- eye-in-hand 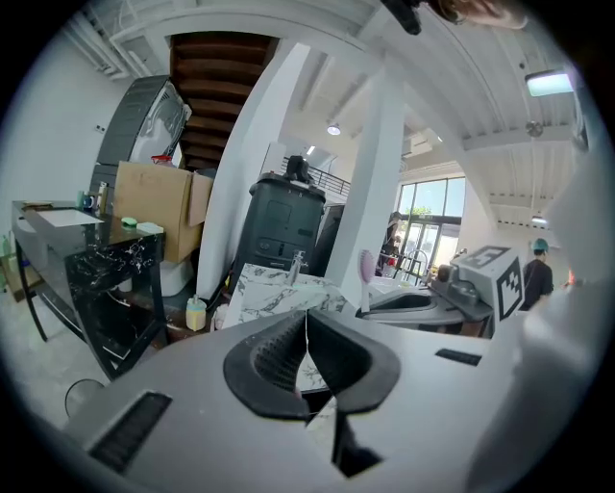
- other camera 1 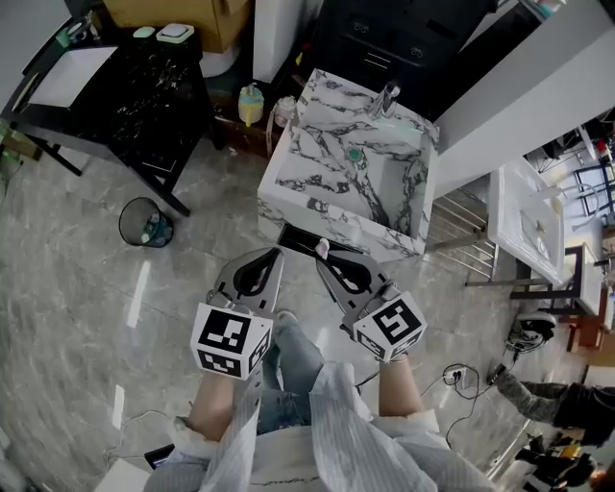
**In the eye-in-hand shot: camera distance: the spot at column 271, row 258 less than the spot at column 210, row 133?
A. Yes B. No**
A. Yes

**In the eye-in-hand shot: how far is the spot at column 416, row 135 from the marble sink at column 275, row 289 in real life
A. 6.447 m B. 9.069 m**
A. 6.447 m

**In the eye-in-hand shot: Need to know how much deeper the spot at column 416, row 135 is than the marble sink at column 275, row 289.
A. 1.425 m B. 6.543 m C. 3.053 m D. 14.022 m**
C. 3.053 m

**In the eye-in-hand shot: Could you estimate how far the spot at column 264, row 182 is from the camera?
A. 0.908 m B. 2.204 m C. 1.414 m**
A. 0.908 m

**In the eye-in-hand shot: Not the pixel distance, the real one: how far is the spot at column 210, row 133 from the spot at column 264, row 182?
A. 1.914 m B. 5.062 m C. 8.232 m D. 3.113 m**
A. 1.914 m

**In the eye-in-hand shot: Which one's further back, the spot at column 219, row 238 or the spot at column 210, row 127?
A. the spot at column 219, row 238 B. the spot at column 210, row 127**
B. the spot at column 210, row 127

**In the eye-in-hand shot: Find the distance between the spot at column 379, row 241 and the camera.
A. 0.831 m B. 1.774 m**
A. 0.831 m

